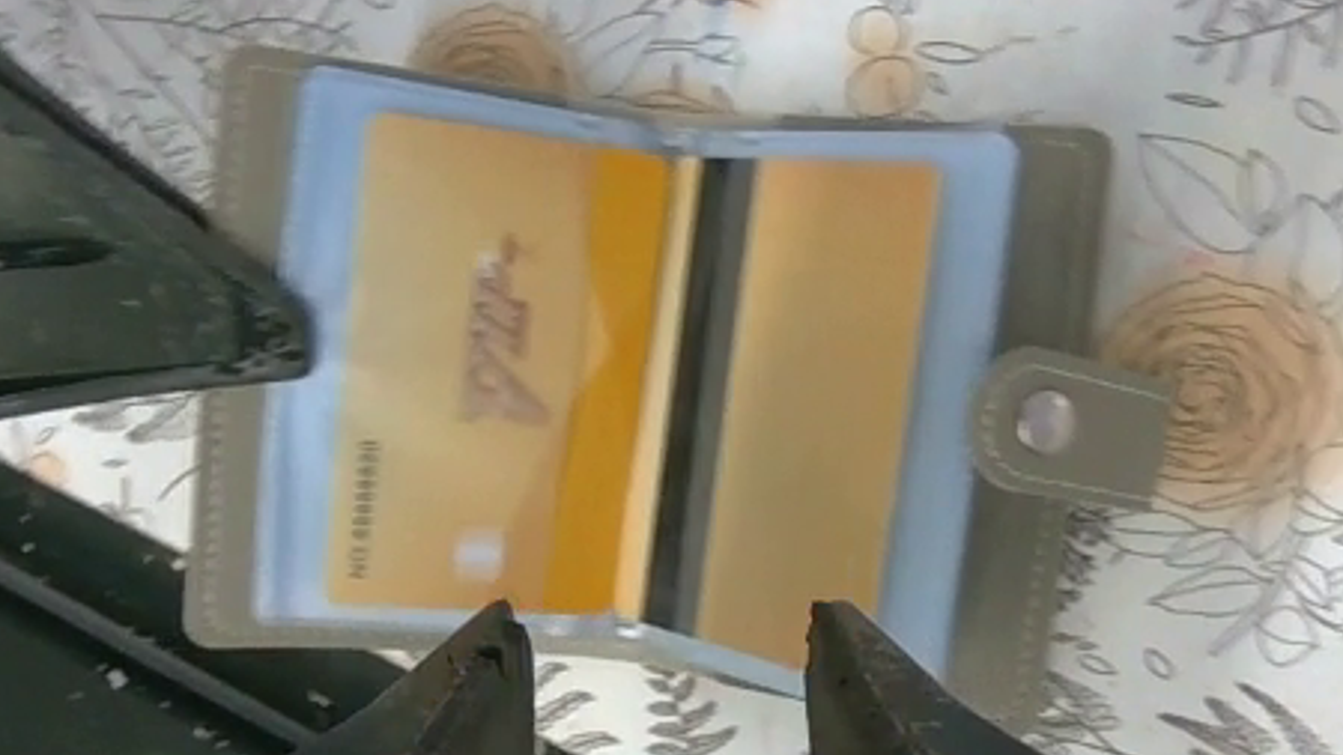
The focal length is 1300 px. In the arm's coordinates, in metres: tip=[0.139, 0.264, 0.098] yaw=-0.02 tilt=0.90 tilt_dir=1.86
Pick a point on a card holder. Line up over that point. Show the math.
Card holder: at (702, 398)
Spot straight below the gripper: (830, 570)
Gap right in the picture ≈ -0.024 m
Gap up in the picture ≈ 0.029 m
Picture right, in the arm's axes = (cos(yaw), sin(yaw)) = (cos(-0.02), sin(-0.02)) = (1.000, -0.020)
Picture up, in the arm's axes = (-sin(yaw), cos(yaw)) = (0.020, 1.000)
Move = gap right × picture right + gap up × picture up = -0.024 × (1.000, -0.020) + 0.029 × (0.020, 1.000) = (-0.023, 0.029) m
Target = tip + move = (0.139, 0.264) + (-0.023, 0.029) = (0.116, 0.293) m
Length of the move = √((-0.023)² + 0.029²) = 0.037 m
Lined up already (within 0.02 m)? 0.037 ≥ 0.02, so no
